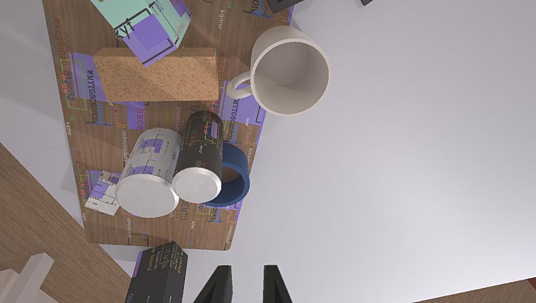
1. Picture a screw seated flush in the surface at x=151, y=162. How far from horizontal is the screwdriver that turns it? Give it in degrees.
0
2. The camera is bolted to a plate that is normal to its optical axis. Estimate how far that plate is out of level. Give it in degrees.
37
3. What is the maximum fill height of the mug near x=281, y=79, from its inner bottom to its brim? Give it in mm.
71
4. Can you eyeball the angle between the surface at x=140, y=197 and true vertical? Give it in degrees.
90
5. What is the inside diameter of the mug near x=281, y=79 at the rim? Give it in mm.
82
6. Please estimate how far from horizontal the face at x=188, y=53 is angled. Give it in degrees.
89
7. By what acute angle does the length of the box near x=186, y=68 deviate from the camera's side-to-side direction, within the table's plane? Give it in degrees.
2
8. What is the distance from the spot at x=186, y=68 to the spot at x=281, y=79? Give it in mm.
123
